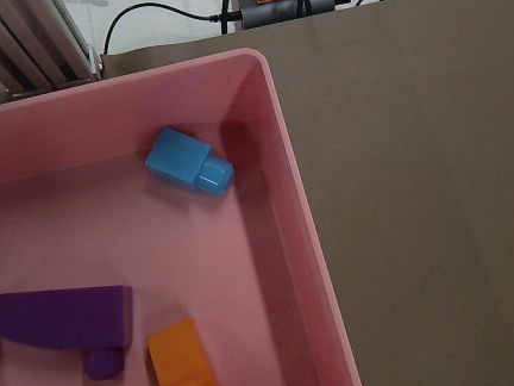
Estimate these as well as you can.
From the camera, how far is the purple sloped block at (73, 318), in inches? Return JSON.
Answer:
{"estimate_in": 13.8}
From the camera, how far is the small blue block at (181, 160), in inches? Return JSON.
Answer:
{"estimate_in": 15.2}
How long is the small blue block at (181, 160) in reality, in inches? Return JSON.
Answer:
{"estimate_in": 2.4}
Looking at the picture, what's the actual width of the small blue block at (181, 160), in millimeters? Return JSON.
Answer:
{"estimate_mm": 34}
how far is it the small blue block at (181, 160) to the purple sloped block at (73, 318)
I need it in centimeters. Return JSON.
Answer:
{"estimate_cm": 12.4}
